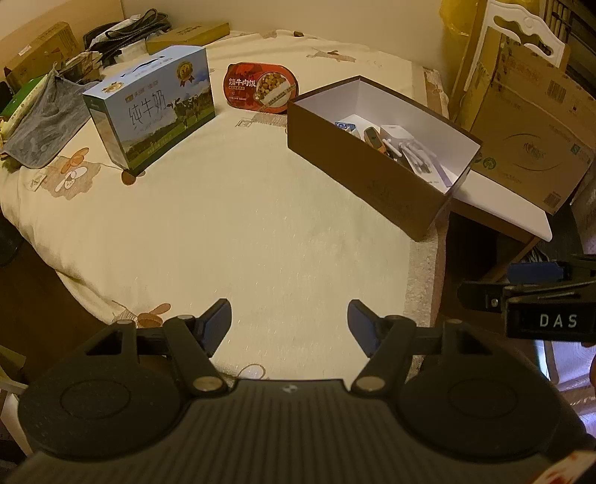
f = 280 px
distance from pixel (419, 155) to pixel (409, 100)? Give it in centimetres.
13.5

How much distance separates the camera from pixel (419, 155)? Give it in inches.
21.1

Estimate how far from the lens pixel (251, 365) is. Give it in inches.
13.4

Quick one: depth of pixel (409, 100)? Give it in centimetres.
53.9

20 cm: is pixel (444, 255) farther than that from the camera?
yes

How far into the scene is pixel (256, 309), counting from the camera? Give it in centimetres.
38.8

